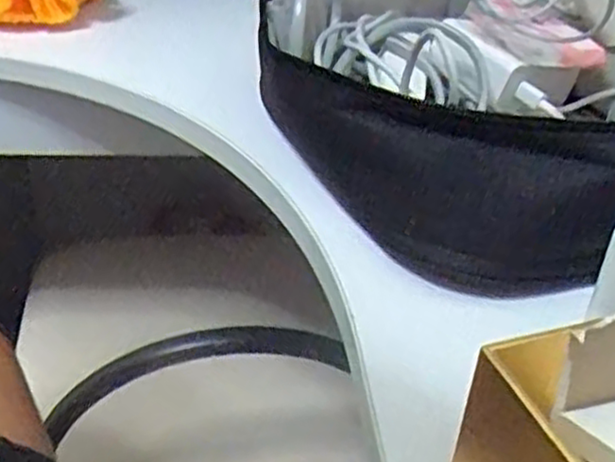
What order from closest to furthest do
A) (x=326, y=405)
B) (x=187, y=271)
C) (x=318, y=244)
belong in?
(x=318, y=244) < (x=326, y=405) < (x=187, y=271)

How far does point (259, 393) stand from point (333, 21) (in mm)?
396

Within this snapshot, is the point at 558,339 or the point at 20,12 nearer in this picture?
the point at 558,339

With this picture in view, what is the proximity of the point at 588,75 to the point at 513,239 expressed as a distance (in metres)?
0.133

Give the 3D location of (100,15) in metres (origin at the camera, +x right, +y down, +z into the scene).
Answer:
(-0.159, -0.166, 0.557)

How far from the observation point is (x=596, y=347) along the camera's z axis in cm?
21.4

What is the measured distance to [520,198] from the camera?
1.017 feet

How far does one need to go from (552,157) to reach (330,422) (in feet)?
1.475

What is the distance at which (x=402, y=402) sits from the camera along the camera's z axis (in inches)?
10.24

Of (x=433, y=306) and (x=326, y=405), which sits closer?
(x=433, y=306)

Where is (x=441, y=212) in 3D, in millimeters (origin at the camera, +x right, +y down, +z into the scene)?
(59, -8, 328)

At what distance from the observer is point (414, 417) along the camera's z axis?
10.01 inches

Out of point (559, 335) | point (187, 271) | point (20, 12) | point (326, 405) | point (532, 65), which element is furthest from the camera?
point (187, 271)

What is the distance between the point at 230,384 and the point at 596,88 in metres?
0.432

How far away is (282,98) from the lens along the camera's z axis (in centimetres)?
35.7

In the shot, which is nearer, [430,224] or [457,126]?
[457,126]

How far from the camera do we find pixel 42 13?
516 millimetres

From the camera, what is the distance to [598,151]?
0.291 metres

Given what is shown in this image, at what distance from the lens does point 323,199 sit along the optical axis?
36.7cm

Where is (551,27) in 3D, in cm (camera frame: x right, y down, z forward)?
(13.8, -11.5, 42.2)

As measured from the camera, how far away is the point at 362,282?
0.316 meters

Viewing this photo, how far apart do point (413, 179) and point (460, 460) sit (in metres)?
0.131

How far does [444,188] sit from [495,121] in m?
0.041
